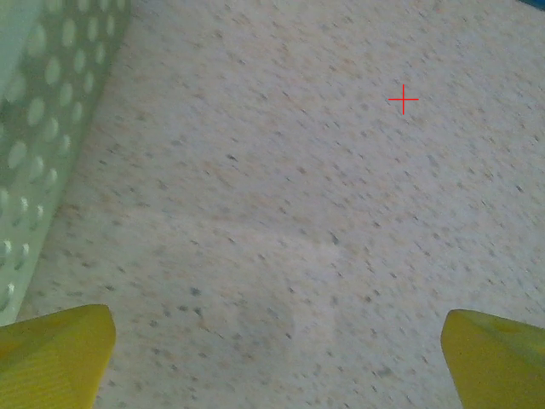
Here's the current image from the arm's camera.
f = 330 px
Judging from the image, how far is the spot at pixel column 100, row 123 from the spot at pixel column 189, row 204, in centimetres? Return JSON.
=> {"estimate_cm": 5.8}
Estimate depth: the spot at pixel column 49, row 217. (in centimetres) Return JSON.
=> {"estimate_cm": 14.0}
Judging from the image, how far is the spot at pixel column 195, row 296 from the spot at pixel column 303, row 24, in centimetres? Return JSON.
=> {"estimate_cm": 17.2}
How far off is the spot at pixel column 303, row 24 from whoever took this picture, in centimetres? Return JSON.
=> {"estimate_cm": 20.4}
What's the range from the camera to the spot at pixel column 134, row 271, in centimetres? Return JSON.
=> {"estimate_cm": 15.1}
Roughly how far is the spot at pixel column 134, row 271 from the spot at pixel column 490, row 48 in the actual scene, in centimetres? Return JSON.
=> {"estimate_cm": 28.7}
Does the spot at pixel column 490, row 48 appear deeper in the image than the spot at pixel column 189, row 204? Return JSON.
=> {"estimate": true}
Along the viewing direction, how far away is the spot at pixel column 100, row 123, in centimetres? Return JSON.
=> {"estimate_cm": 16.0}
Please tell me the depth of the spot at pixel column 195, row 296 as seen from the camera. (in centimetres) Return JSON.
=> {"estimate_cm": 15.6}
